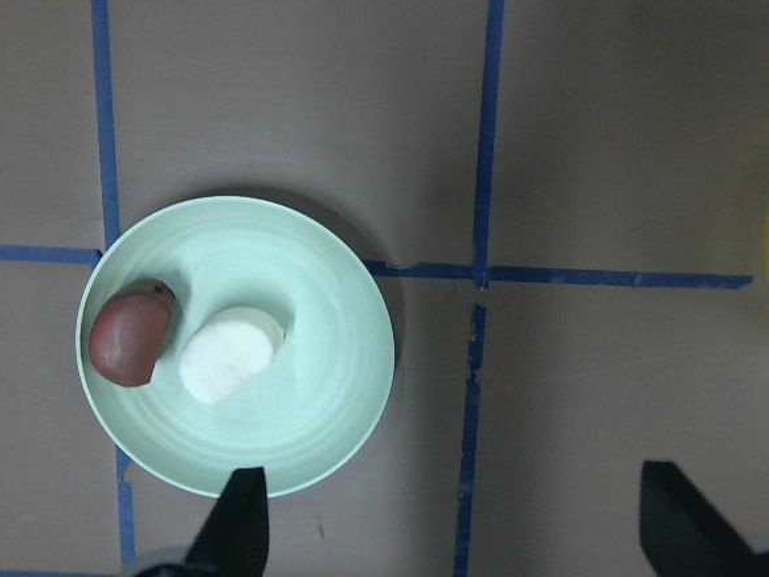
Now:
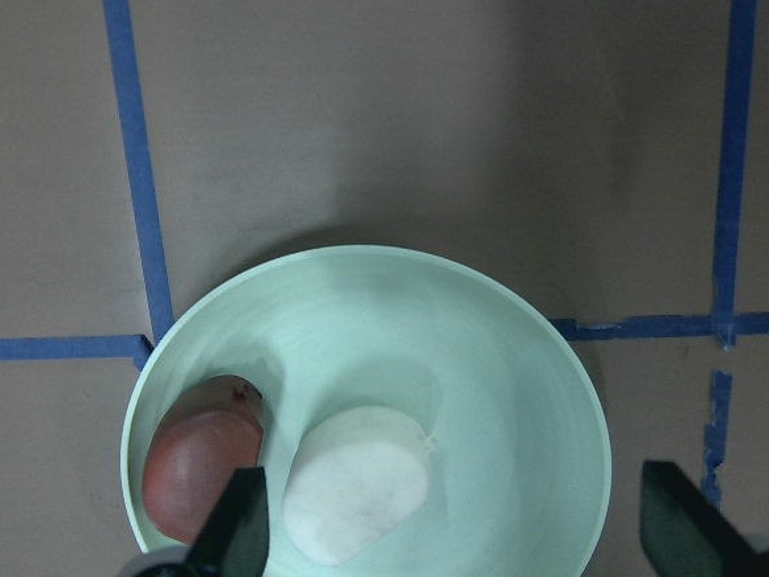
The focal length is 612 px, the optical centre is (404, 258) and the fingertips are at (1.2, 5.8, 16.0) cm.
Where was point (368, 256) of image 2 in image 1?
[249, 205]
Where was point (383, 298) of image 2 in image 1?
[258, 236]
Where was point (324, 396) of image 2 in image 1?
[217, 300]
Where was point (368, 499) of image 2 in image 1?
[233, 358]
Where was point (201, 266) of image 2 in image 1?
[141, 206]
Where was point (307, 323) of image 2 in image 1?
[208, 249]
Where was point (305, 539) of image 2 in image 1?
[192, 383]
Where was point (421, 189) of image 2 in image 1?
[289, 167]
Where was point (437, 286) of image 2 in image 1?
[293, 230]
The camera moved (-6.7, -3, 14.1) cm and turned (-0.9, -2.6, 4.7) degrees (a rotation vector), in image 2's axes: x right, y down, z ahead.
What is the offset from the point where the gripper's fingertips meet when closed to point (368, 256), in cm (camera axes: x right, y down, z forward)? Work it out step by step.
In image 1: (249, 205)
Lens distortion: small
With the camera's turn undone = (249, 205) rotated by (0.9, 2.6, -4.7) degrees = (274, 208)
Parallax in x = 274 - 368 = -94 px
Pixels from centre = 274 - 404 = -130 px
Depth = (focal length * move right - pixels from centre * move ahead) / parallax = (612 * (-6.7) - (-130) * 14.1) / (-94) = (-4100.4 - (-1833)) / (-94) = -2267.4 / (-94) = 24.1 cm
Right of the camera = (x - centre x) * depth / focal length = (368 - 404) * 24.1 / 612 = -1.4 cm
Down from the camera = (y - centre y) * depth / focal length = (256 - 258) * 24.1 / 612 = -0.1 cm
Offset = (right, down, depth) - fingertips = (-1.4, -0.1, 24.1) - (1.2, 5.8, 16.0) = (-2.6, -5.9, 8.1) cm
Would closing now pinch that exact spot? no
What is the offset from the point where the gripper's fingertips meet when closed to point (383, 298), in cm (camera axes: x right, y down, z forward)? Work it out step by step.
In image 1: (258, 236)
Lens distortion: small
With the camera's turn undone = (258, 236) rotated by (0.9, 2.6, -4.7) degrees = (285, 237)
Parallax in x = 285 - 383 = -98 px
Pixels from centre = 285 - 404 = -119 px
Depth = (focal length * move right - pixels from centre * move ahead) / parallax = (612 * (-6.7) - (-119) * 14.1) / (-98) = (-4100.4 - (-1677.9)) / (-98) = -2422.5 / (-98) = 24.7 cm
Right of the camera = (x - centre x) * depth / focal length = (383 - 404) * 24.7 / 612 = -0.8 cm
Down from the camera = (y - centre y) * depth / focal length = (298 - 258) * 24.7 / 612 = 1.6 cm
Offset = (right, down, depth) - fingertips = (-0.8, 1.6, 24.7) - (1.2, 5.8, 16.0) = (-2.0, -4.2, 8.7) cm
Would closing now pinch that exact spot? no
